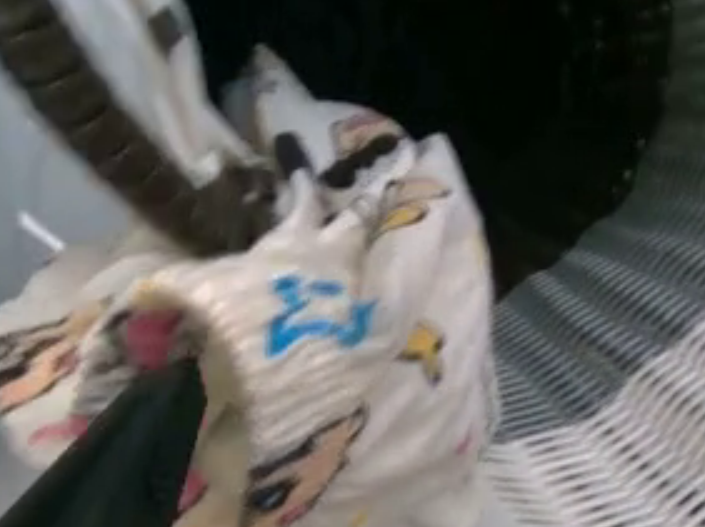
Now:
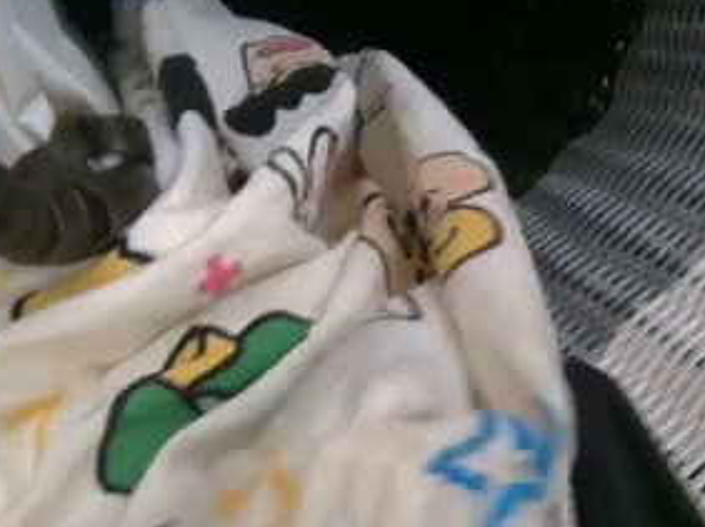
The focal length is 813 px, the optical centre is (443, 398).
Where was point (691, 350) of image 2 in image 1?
[688, 398]
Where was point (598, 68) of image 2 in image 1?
[621, 162]
